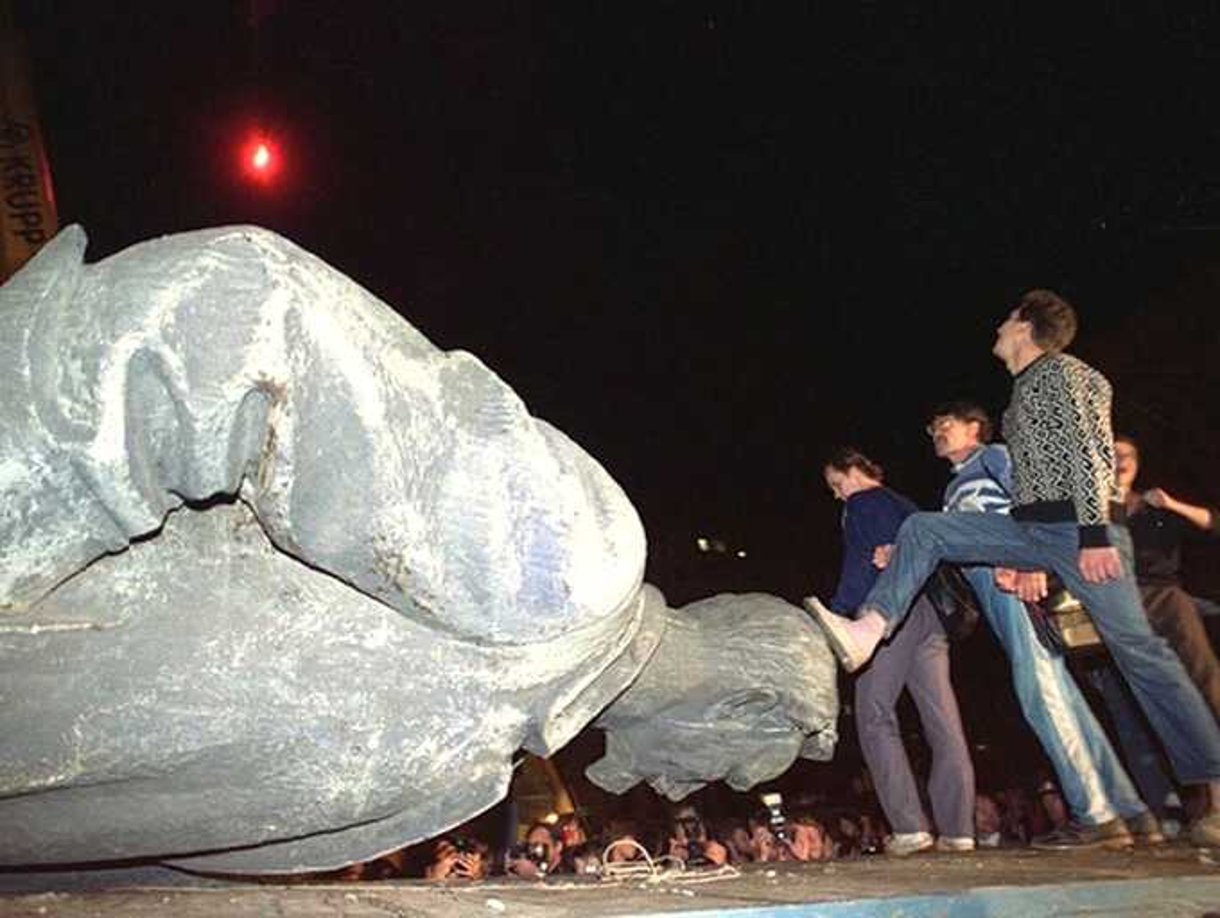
Looking through the camera, point (266,565) is about 3.14 metres away.
Looking through the camera, the dark shoe near (1086,838) is about 5.00 metres away.
Looking through the camera, the white sneaker near (838,635) is about 4.02 metres away.
Looking through the camera, point (736,646) is about 3.56 metres away.
Looking through the camera, point (517,520) is about 2.99 metres away.
